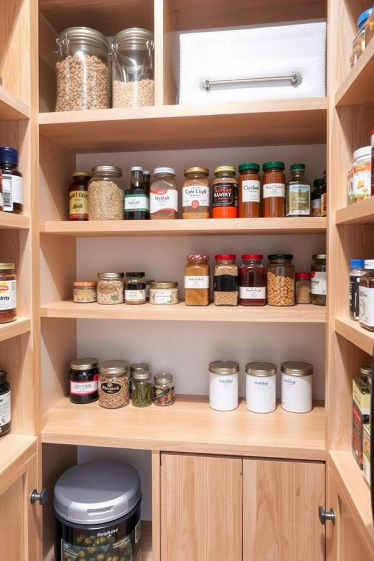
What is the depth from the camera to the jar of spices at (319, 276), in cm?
112.4
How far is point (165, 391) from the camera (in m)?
1.265
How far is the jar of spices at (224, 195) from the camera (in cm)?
109.4
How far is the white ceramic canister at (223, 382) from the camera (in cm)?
121.2
